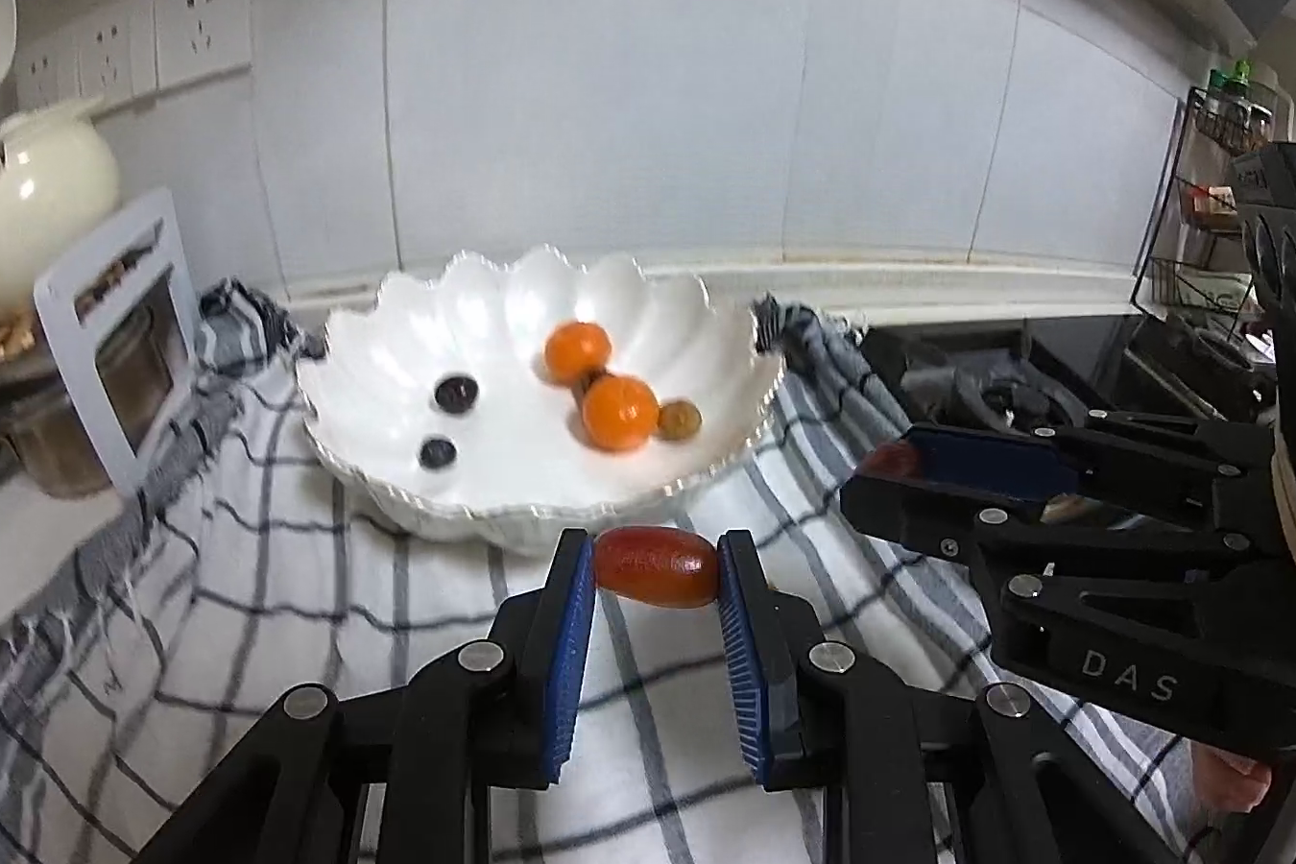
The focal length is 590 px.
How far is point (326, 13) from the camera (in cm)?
31.1
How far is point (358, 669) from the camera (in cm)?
22.4
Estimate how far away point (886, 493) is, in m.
0.148
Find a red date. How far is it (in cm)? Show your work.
Position in the image: (658, 580)
Opposite edges: (656, 526), (656, 606)
Size in the image = 606 − 526 = 80 px
True size ≈ 1.8 cm
Depth = focal length × true size / size in the image = 590 × 1.8 / 80 = 13.3 cm
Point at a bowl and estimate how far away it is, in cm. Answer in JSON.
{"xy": [509, 301], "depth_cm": 44.4}
